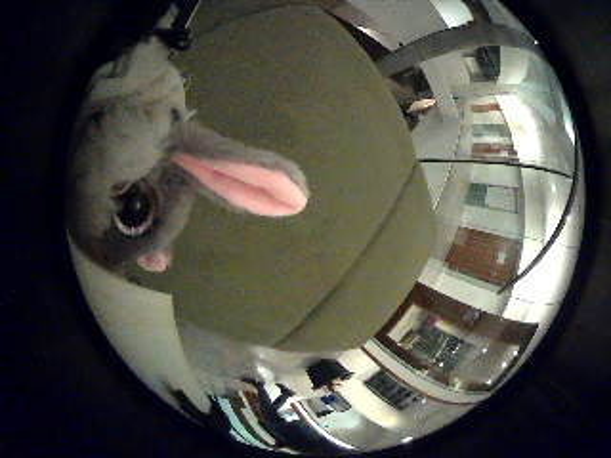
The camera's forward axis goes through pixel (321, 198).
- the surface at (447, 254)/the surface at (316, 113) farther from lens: The surface at (447, 254)
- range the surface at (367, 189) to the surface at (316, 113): 183 mm
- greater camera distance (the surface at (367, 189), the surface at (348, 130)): The surface at (367, 189)
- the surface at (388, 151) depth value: 323 mm
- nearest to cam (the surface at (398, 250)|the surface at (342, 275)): The surface at (342, 275)
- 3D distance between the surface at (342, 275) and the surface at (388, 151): 314 mm
